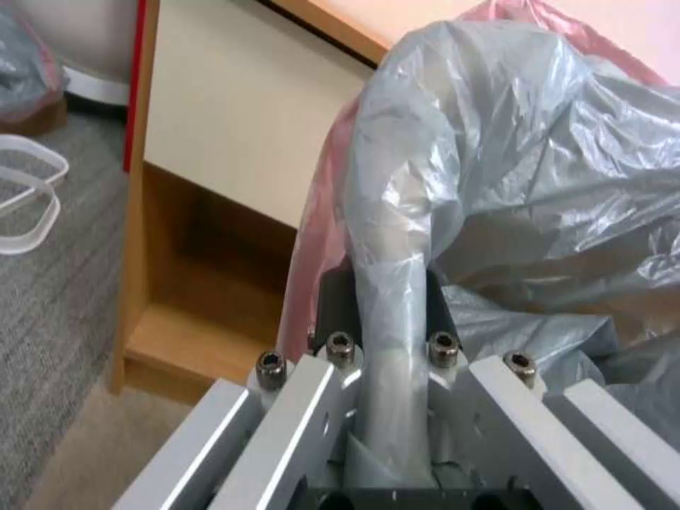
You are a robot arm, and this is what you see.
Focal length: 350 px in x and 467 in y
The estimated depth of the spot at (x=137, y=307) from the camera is 0.454m.
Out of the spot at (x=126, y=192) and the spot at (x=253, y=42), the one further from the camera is the spot at (x=126, y=192).
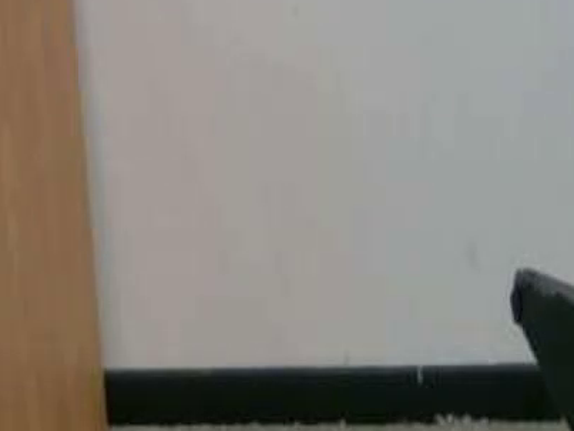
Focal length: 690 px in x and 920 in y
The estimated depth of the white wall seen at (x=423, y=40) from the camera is 0.741m.
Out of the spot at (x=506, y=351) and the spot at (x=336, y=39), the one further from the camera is the spot at (x=506, y=351).
